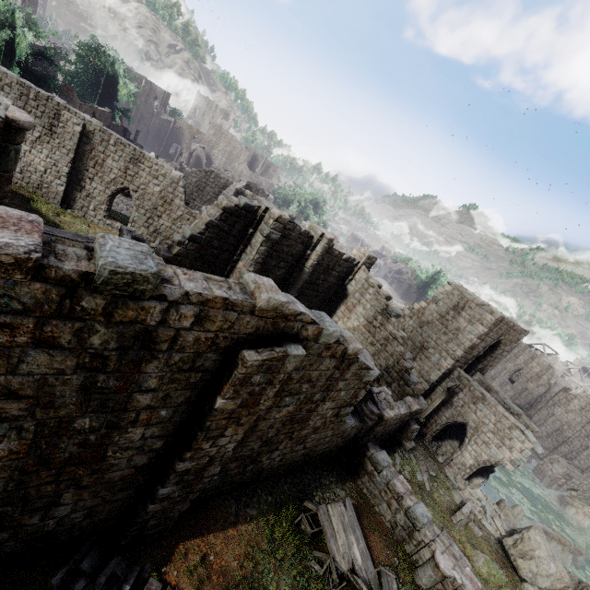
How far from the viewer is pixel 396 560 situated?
10.8 m

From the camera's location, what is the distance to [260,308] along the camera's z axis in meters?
4.98

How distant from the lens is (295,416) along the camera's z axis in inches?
344

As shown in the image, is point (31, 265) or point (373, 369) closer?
point (31, 265)

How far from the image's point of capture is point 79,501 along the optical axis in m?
6.00

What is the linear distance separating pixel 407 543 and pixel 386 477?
89.7 inches

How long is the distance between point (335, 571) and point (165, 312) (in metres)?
9.89

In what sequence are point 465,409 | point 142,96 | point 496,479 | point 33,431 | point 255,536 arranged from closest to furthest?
1. point 33,431
2. point 255,536
3. point 465,409
4. point 496,479
5. point 142,96

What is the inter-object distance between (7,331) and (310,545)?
1092 centimetres

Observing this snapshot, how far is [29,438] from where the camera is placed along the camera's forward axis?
4363mm

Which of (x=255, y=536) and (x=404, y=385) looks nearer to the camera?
(x=255, y=536)

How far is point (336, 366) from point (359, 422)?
6348mm

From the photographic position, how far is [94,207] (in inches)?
856

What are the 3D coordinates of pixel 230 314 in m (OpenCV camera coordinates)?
(-1.05, 0.32, 4.84)

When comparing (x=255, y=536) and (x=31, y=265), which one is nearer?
(x=31, y=265)

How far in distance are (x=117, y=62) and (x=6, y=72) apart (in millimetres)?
26024

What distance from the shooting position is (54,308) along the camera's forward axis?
3.38m

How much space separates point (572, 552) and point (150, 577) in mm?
30416

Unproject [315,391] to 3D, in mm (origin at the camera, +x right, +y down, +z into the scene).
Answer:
(589, 2735, 8375)

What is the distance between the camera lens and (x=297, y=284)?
18609 millimetres

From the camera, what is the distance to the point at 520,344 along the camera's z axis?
47.3m

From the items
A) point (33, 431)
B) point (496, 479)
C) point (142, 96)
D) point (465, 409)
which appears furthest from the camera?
point (142, 96)

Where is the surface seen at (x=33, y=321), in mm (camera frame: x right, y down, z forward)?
(-2968, 298, 3350)
